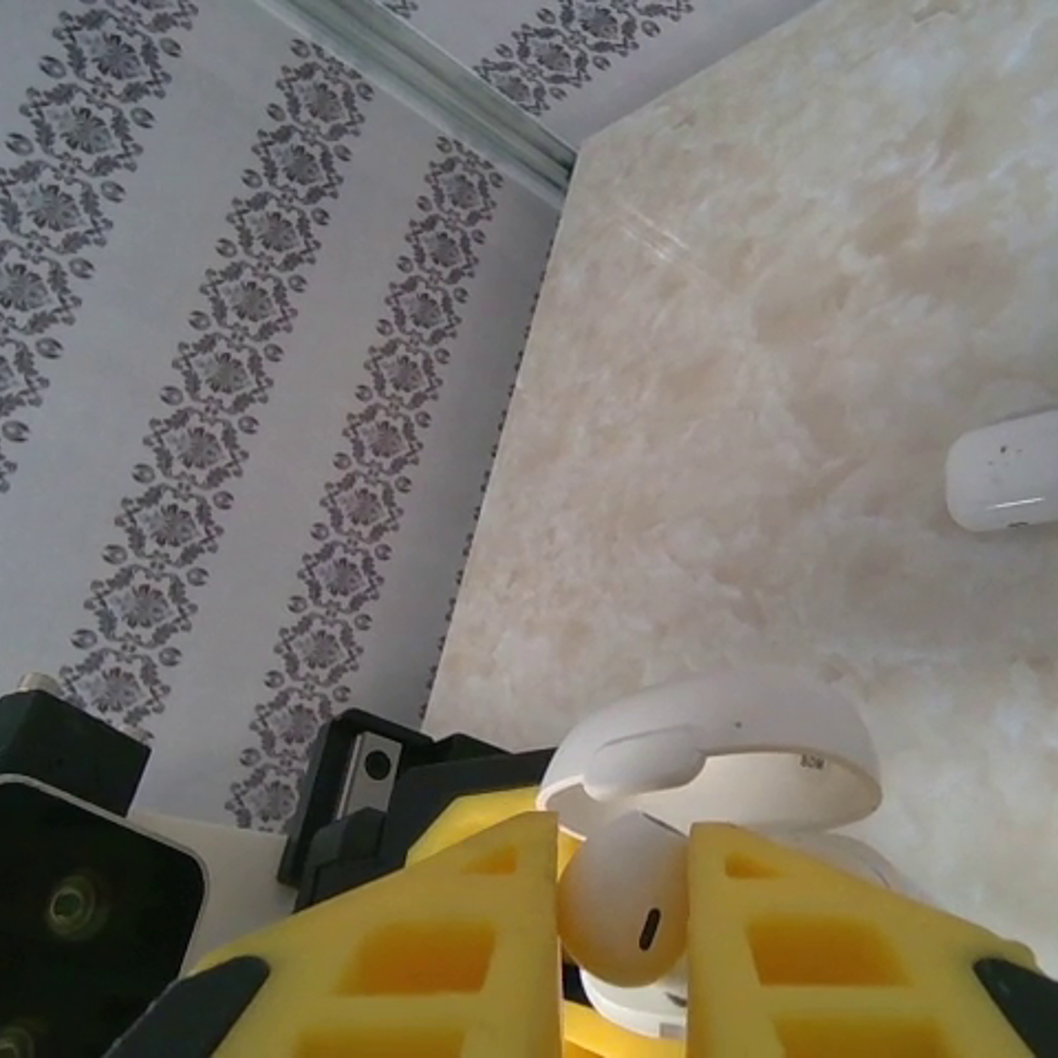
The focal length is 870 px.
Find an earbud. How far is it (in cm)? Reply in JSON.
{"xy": [624, 893], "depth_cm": 9.1}
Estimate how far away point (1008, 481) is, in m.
0.34
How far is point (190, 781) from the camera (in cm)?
62.7
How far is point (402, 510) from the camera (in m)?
0.73
